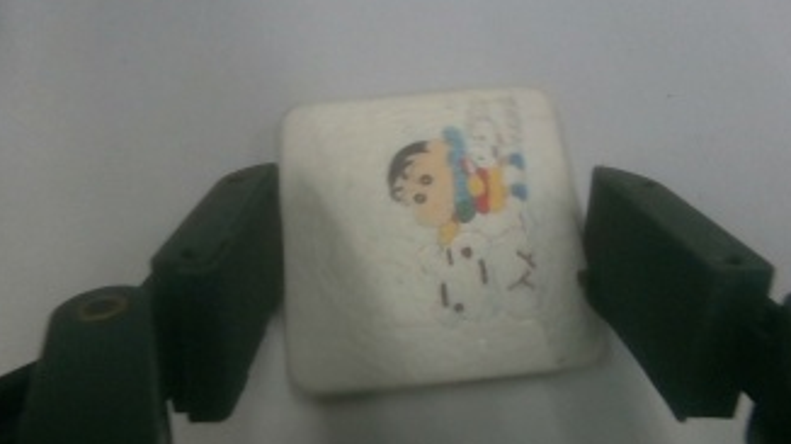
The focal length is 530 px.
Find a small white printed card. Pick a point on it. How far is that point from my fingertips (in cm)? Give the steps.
Where the fingertips would meet: at (426, 207), depth ≈ 11.2 cm
Small white printed card: at (430, 209), depth ≈ 10.4 cm
Ahead = object depth - fingertip depth = 10.4 - 11.2 = -0.8 cm
Right of the fingertips ≈ 0.0 cm
Down from the fingertips ≈ 0.0 cm
Total distance = √(ahead² + right² + down²) = √((-0.8)² + 0.0² + 0.0²) = 0.8 cm
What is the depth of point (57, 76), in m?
0.119
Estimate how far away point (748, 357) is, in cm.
6.5
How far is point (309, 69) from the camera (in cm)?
11.9
